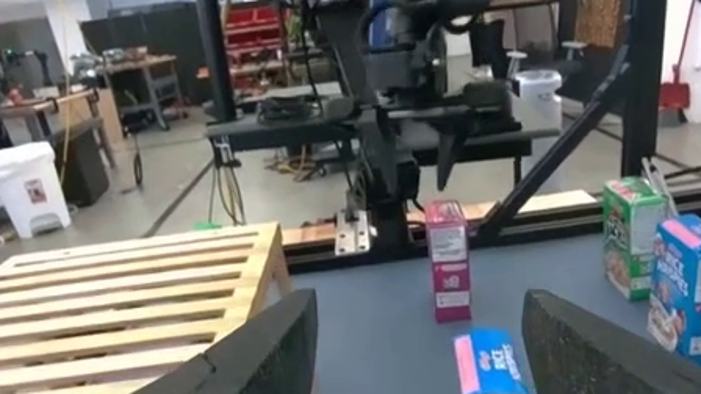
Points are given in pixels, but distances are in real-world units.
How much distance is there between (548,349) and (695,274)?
408mm

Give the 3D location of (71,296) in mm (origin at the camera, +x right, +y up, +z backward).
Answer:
(-209, -75, -385)

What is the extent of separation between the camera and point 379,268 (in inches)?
28.24

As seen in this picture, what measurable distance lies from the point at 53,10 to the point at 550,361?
591.5cm

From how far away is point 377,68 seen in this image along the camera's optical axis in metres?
0.487

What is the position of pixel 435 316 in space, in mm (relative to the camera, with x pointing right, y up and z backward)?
(99, -138, -573)

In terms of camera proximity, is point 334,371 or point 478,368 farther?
point 334,371

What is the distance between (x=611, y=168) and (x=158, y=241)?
3.133 meters

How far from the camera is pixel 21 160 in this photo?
11.623 ft

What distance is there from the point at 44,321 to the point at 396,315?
0.367 m

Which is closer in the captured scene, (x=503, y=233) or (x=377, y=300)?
(x=377, y=300)

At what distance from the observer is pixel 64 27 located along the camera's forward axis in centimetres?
504.9

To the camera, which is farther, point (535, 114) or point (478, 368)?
point (535, 114)

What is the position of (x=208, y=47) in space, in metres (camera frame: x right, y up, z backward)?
(-0.317, 0.336, -1.176)

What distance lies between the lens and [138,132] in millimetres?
5822

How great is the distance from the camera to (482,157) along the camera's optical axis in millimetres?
1104

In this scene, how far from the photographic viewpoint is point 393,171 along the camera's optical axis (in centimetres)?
67.2

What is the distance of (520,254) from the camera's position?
2.286ft

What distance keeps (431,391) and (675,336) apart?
0.232 meters

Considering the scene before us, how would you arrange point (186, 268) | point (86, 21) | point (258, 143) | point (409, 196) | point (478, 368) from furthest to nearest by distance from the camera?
point (86, 21), point (258, 143), point (409, 196), point (186, 268), point (478, 368)

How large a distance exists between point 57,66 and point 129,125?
2.983 feet

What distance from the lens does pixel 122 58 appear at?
5294 millimetres

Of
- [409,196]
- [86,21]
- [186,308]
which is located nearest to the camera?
[186,308]
